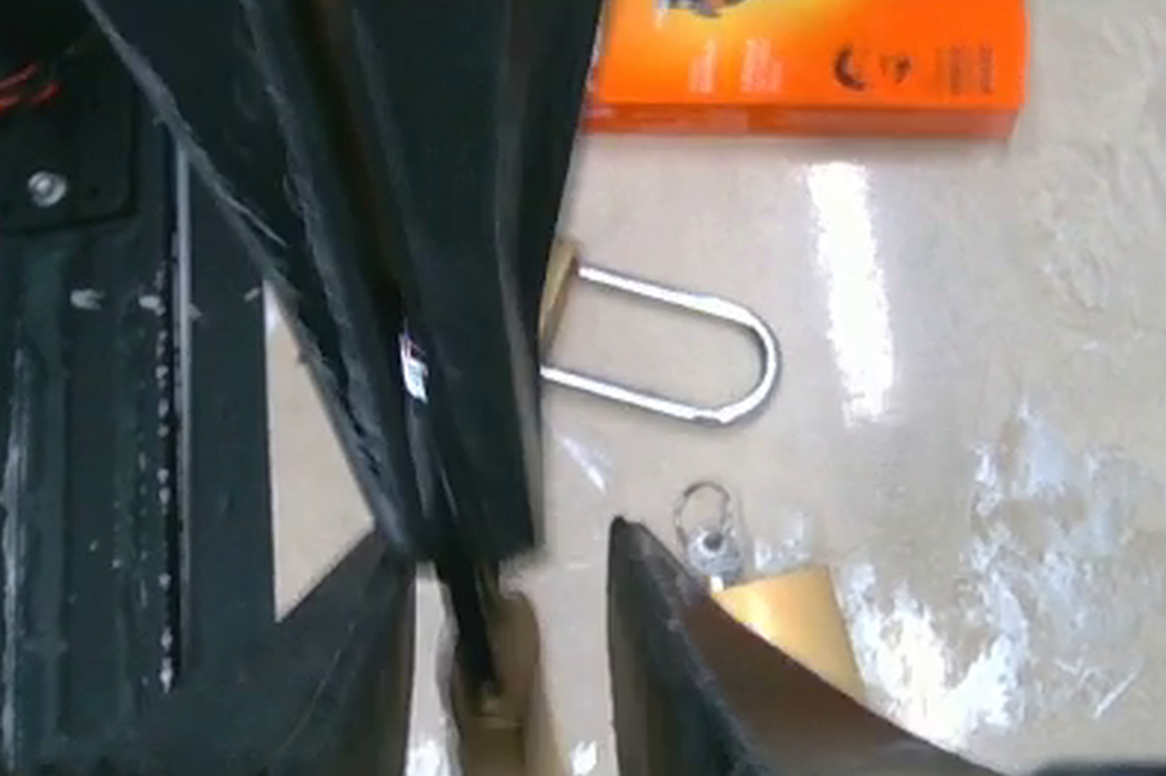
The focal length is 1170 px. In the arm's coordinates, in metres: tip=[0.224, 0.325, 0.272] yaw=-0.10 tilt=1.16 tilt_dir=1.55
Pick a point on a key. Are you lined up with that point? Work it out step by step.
Key: at (485, 618)
Going straight down, the gripper lands at: (511, 544)
Error right in the picture ~ 0.001 m
Error up in the picture ~ -0.012 m
Picture right, in the arm's axes = (cos(yaw), sin(yaw)) = (cos(-0.10), sin(-0.10)) = (0.995, -0.100)
Picture up, in the arm's axes = (-sin(yaw), cos(yaw)) = (0.100, 0.995)
Move = error right * picture right + error up * picture up = 0.001 * (0.995, -0.100) + (-0.012) * (0.100, 0.995) = (0.000, -0.012) m
New position = tip + move = (0.224, 0.325) + (0.000, -0.012) = (0.224, 0.313) m
Length of the move = sqrt(0.000**2 + (-0.012)**2) = 0.012 m
Lined up (within 0.02 m)? 0.012 < 0.02, so yes
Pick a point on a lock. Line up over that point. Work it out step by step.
Lock: at (792, 624)
Going straight down, the gripper lands at: (511, 544)
Error right in the picture ~ 0.044 m
Error up in the picture ~ 0.010 m, ignoring height (the point only appears below the landing spot because of the viewpoint)
Picture right, in the arm's axes = (cos(yaw), sin(yaw)) = (cos(-0.10), sin(-0.10)) = (0.995, -0.100)
Picture up, in the arm's axes = (-sin(yaw), cos(yaw)) = (0.100, 0.995)
Move = error right * picture right + error up * picture up = 0.044 * (0.995, -0.100) + 0.010 * (0.100, 0.995) = (0.045, 0.006) m
New position = tip + move = (0.224, 0.325) + (0.045, 0.006) = (0.269, 0.331) m
Length of the move = sqrt(0.045**2 + 0.006**2) = 0.045 m
Lined up before the move (within 0.02 m)? 0.045 >= 0.02, so no
